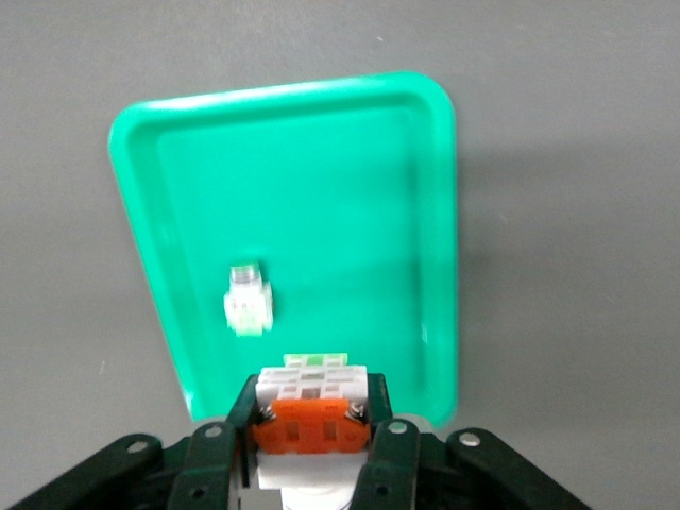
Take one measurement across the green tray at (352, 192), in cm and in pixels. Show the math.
True size ≈ 26.7 cm
Edges: (141, 256), (457, 249)
Size in the image = sqrt((457 - 141)^2 + (256 - 249)^2) = 316 px
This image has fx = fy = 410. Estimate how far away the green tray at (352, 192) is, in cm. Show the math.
Distance from the camera = focal length * true size / size in the image = 410 * 26.7 / 316 = 34.6 cm
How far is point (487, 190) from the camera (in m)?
0.34
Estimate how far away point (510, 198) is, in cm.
34.7
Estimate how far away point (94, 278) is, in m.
0.39
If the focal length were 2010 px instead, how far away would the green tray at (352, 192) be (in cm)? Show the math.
Distance from the camera = focal length * true size / size in the image = 2010 * 26.7 / 316 = 169.8 cm
